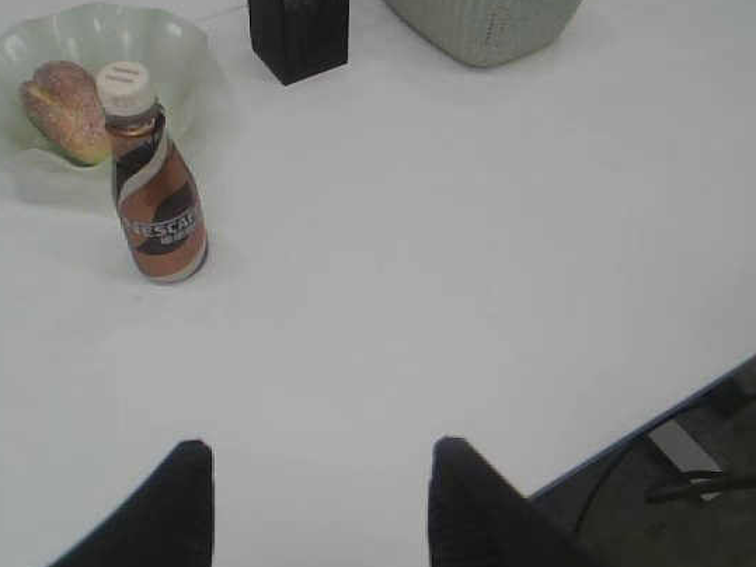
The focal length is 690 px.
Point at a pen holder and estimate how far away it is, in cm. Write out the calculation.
Position in the image: (299, 28)
Endpoints: (251, 38), (347, 38)
Apparent size = 347 - 251 = 96 px
Actual size ≈ 9.2 cm
Distance from the camera = focal length * actual size / apparent size = 690 * 9.2 / 96 = 66.1 cm
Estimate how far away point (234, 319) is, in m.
0.50
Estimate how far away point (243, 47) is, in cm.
69.6
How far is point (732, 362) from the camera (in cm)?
46.9
